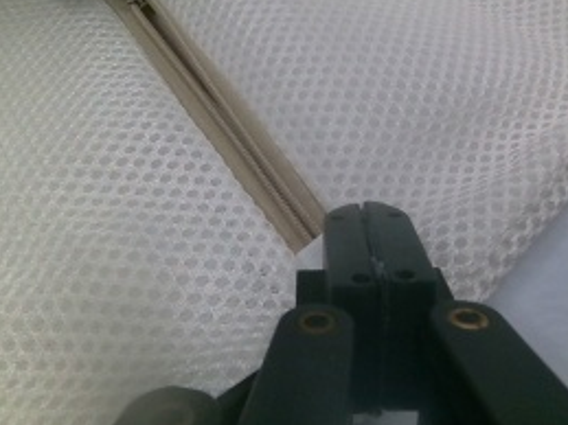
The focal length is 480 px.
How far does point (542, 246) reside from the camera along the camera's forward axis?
0.326 ft

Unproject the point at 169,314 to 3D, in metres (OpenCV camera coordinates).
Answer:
(-0.021, 0.019, 0.092)

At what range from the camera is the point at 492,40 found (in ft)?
0.447

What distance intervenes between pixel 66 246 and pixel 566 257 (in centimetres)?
11.3

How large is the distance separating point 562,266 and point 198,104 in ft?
0.334

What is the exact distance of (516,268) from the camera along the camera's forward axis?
0.312 ft

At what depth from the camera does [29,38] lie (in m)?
0.151

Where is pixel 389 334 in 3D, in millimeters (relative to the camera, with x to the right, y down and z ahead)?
(17, 19, 75)

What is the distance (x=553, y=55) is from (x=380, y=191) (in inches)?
2.85

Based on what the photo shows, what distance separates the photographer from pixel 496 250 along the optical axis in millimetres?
91

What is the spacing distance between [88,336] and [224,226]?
0.106 feet

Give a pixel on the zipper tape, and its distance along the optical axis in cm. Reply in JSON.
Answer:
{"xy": [218, 108], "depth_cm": 13.0}

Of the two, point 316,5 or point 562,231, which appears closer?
point 562,231

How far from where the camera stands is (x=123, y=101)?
0.125m

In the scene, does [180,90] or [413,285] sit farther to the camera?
[180,90]

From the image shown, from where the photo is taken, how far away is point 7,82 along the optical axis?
0.139 m

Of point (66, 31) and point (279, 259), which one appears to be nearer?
point (279, 259)

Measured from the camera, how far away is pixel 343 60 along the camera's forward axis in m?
0.130
